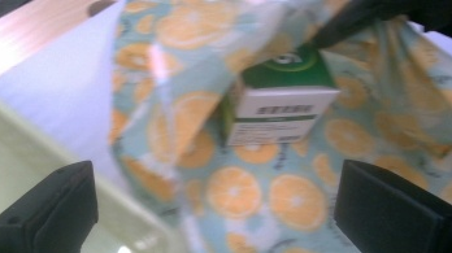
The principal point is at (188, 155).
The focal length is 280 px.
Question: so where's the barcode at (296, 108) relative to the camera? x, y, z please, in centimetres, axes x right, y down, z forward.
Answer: (8.6, -3.8, 22.3)

